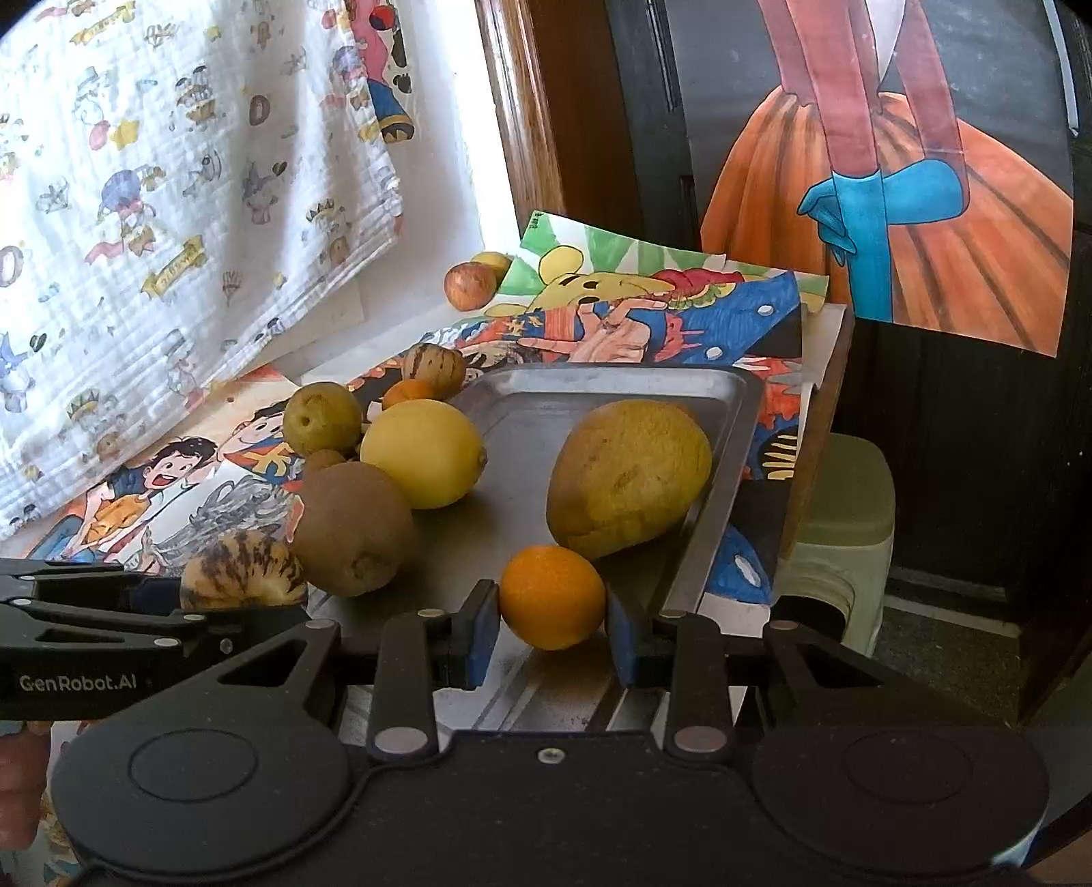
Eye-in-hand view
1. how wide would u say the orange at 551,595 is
Around 3 cm, I'd say.
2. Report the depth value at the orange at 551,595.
About 13 cm.
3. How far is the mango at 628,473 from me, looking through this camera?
Approximately 17 cm.
